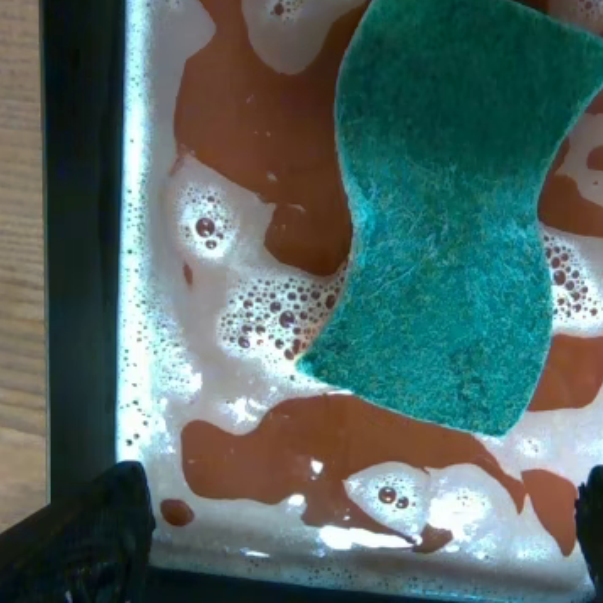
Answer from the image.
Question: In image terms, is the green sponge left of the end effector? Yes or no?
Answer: No.

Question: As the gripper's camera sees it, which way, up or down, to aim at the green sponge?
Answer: up

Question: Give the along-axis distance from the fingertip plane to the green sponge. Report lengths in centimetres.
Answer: 7.9

